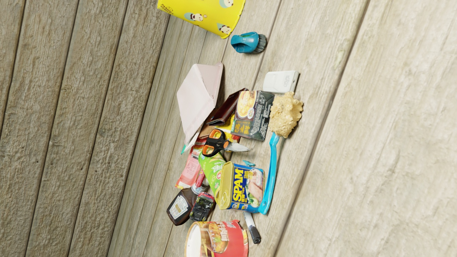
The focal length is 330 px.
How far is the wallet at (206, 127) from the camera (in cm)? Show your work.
Edges: (218, 107), (201, 138)
True size ≈ 11.4 cm
Size in the image = √((218 − 201)² + (138 − 107)²) = 35 px
Depth = focal length × true size ÷ size in the image = 330 × 11.4 ÷ 35 = 107.5 cm
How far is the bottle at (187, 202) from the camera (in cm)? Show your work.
Edges: (204, 180), (175, 225)
True size ≈ 16.7 cm
Size in the image = √((204 − 175)² + (225 − 180)²) = 54 px
Depth = focal length × true size ÷ size in the image = 330 × 16.7 ÷ 54 = 102.1 cm
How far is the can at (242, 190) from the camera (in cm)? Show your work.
Edges: (239, 164), (239, 210)
True size ≈ 9.9 cm
Size in the image = 210 − 164 = 46 px
Depth = focal length × true size ÷ size in the image = 330 × 9.9 ÷ 46 = 71.0 cm
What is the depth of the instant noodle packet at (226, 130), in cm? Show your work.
Edges: (225, 122), (239, 142)
True size ≈ 6.7 cm
Size in the image = √((239 − 225)² + (142 − 122)²) = 24 px
Depth = focal length × true size ÷ size in the image = 330 × 6.7 ÷ 24 = 92.1 cm
